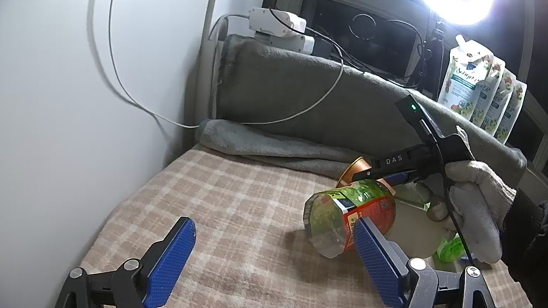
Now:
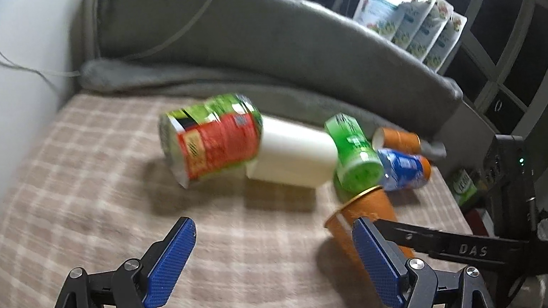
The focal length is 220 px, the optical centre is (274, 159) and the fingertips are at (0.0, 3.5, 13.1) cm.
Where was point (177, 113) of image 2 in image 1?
[336, 194]
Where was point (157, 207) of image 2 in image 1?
[302, 274]
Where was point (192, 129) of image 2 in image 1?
[353, 211]
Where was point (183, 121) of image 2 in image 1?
[343, 201]
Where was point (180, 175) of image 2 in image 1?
[319, 245]
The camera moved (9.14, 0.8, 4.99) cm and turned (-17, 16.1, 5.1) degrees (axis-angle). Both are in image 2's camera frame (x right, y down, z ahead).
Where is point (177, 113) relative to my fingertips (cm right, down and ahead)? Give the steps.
In image 1: (336, 194)
Lens distortion: too large to triangulate
Depth by eye ≈ 18.8 cm
Right of the camera ≈ -9.1 cm
Down from the camera ≈ -4.3 cm
From the fingertips = (right, down, depth) − fingertips = (-9.1, -4.3, 18.8) − (0.0, 3.5, 13.1) = (-9.1, -7.8, 5.7) cm
Between the fingers? no
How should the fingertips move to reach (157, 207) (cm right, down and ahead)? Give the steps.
In image 1: (302, 274)
Lens distortion: too large to triangulate
Depth by eye ≈ 19.3 cm
Right of the camera ≈ -11.7 cm
Down from the camera ≈ 4.8 cm
From the fingertips = (right, down, depth) − fingertips = (-11.7, 4.8, 19.3) − (0.0, 3.5, 13.1) = (-11.7, 1.3, 6.2) cm
Between the fingers? no
